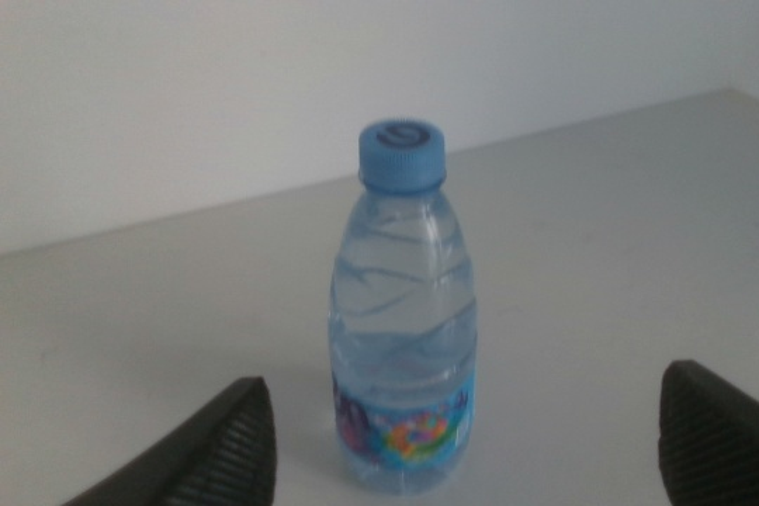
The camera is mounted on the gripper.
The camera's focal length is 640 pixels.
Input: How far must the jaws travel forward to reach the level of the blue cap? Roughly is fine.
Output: 0.13m
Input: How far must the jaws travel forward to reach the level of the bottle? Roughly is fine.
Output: 0.13m
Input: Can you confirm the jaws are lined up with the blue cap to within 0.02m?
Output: Nope
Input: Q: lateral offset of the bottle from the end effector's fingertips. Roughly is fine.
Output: 0.02m to the left
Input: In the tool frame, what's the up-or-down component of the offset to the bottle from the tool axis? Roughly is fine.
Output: 0.10m down
